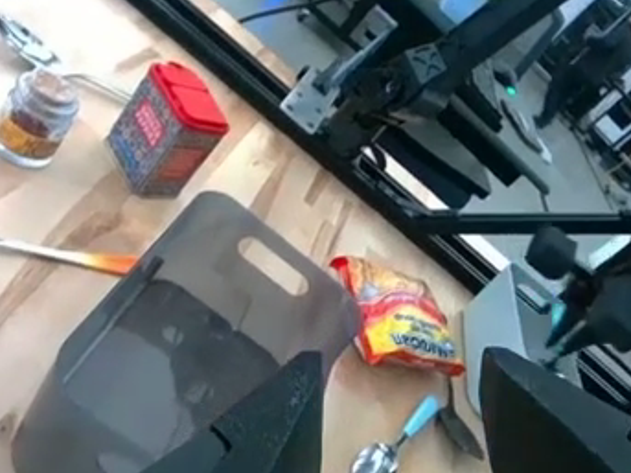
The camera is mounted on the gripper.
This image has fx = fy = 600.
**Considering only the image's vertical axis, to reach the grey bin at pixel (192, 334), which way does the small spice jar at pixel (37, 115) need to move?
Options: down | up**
down

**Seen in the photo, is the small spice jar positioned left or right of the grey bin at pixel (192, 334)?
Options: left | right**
left

